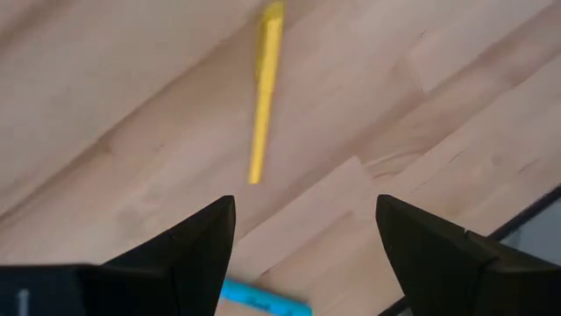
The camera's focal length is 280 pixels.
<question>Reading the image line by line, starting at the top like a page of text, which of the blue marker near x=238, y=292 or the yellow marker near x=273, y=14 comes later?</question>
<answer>the blue marker</answer>
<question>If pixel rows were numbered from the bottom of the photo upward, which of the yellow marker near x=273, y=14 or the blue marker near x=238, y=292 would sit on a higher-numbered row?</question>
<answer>the yellow marker</answer>
